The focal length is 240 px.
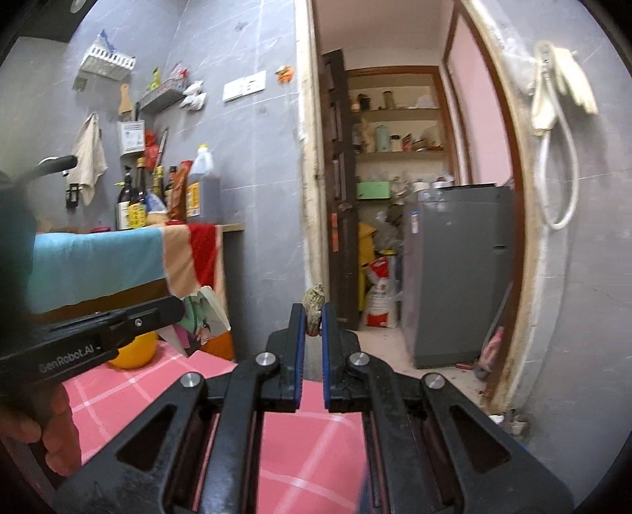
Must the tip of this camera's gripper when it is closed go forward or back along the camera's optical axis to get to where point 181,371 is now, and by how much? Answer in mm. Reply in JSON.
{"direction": "forward", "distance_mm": 209}

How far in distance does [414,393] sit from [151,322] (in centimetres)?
14.3

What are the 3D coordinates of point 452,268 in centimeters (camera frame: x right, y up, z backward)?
(59.9, -7.1, -91.1)

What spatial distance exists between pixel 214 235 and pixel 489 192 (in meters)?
1.081

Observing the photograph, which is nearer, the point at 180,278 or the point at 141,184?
the point at 180,278

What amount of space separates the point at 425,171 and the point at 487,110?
0.838 meters

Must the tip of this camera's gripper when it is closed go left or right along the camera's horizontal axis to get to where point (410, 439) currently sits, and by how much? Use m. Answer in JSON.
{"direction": "right", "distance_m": 0.022}

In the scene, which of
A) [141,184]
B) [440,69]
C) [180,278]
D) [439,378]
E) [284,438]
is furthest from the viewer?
[440,69]

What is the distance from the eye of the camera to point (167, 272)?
0.483m

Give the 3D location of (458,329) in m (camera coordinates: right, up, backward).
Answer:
(0.675, -0.357, -0.929)

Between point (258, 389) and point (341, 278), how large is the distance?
1.492m

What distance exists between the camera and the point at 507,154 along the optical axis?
0.814 m

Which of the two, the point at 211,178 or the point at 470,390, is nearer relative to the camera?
the point at 211,178

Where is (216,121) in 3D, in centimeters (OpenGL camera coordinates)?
(-34.9, 47.5, -74.7)

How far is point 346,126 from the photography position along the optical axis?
1.419 meters

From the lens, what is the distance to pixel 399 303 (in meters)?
1.543

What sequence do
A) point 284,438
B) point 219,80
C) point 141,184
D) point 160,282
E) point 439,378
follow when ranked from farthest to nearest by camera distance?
point 219,80 > point 141,184 > point 160,282 > point 284,438 > point 439,378

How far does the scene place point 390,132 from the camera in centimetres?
177.7

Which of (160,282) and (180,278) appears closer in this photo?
(160,282)

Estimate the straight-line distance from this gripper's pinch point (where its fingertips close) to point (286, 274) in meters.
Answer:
0.614

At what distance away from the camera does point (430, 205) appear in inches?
35.52

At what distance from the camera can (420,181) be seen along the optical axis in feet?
5.716

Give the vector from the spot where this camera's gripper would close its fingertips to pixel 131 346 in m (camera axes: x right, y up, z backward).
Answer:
(-0.303, -0.122, -0.171)

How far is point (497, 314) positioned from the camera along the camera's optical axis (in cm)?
84.8

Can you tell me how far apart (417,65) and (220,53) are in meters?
1.692

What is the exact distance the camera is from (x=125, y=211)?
66.1 centimetres

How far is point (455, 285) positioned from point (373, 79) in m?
1.802
